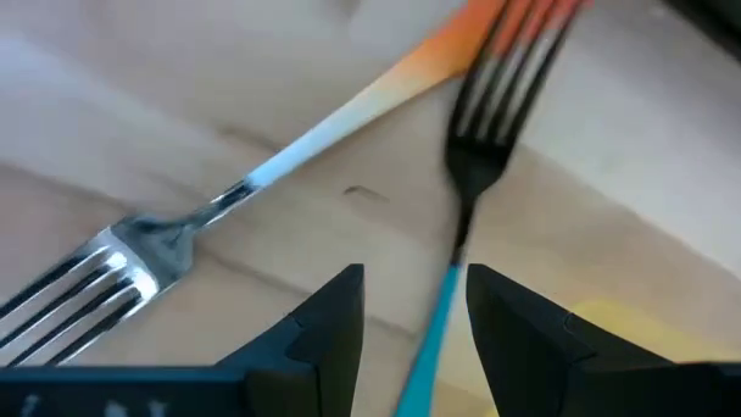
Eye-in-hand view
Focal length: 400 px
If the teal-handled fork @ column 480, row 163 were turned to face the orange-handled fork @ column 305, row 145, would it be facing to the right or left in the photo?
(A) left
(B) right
(A)
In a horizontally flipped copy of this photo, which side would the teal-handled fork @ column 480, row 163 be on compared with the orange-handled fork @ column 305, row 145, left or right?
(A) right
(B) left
(B)
